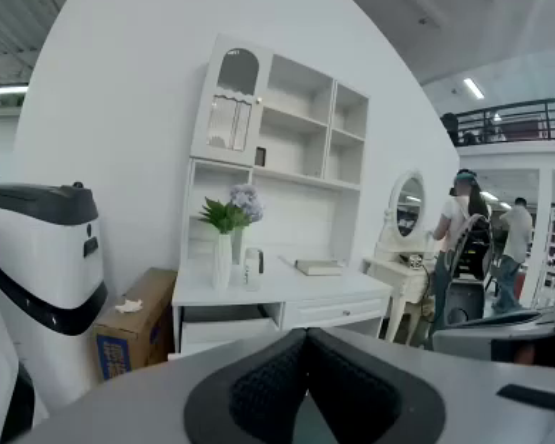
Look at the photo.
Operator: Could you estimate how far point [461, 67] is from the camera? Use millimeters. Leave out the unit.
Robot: 2957
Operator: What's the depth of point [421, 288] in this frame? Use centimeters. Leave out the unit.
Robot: 132.4
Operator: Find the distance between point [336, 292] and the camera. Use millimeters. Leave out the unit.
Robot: 855
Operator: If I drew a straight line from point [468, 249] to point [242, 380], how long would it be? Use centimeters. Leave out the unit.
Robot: 168.3
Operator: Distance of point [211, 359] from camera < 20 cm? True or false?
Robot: True
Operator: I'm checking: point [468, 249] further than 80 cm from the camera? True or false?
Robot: True
